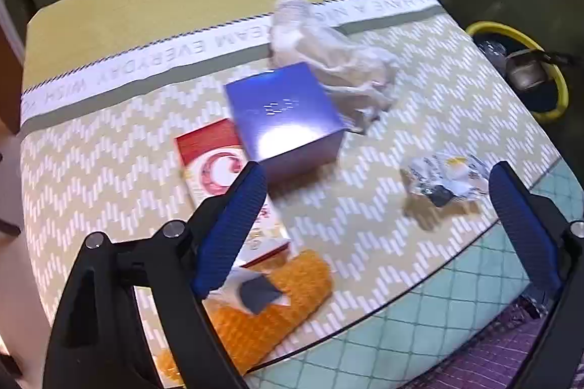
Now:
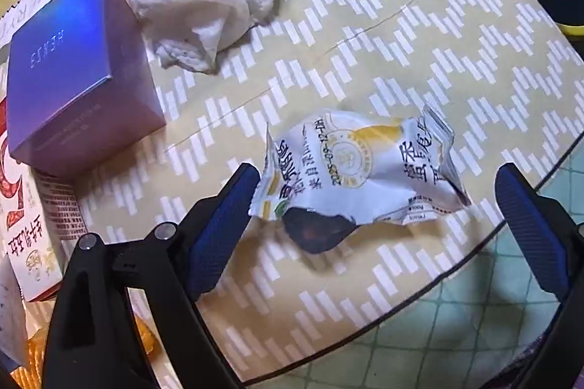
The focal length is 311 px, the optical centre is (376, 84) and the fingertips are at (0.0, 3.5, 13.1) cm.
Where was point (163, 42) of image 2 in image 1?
[336, 112]
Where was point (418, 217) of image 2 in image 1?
[473, 198]
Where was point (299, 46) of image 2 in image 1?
[406, 124]
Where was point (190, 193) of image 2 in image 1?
[358, 195]
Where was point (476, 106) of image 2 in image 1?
[489, 156]
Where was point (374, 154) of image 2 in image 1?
[455, 169]
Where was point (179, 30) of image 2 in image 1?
[344, 107]
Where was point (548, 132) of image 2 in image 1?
[526, 170]
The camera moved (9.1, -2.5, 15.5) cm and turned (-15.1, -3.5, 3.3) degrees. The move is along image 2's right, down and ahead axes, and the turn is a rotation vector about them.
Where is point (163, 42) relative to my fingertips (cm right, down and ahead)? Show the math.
Match in image 1: (336, 112)
Lens distortion: too large to triangulate
Depth ≈ 13.9 cm
Right of the camera ≈ -11.6 cm
Down from the camera ≈ -2.3 cm
From the fingertips = (right, down, depth) - fingertips = (-11.6, -2.3, 13.9) - (0.0, 3.5, 13.1) = (-11.6, -5.8, 0.8) cm
Between the fingers? no
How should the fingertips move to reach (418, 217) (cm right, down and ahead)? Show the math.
Match in image 1: (473, 198)
Lens distortion: too large to triangulate
Depth ≈ 11.3 cm
Right of the camera ≈ 1.6 cm
Down from the camera ≈ 5.2 cm
From the fingertips = (right, down, depth) - fingertips = (1.6, 5.2, 11.3) - (0.0, 3.5, 13.1) = (1.6, 1.7, -1.8) cm
Between the fingers? maybe
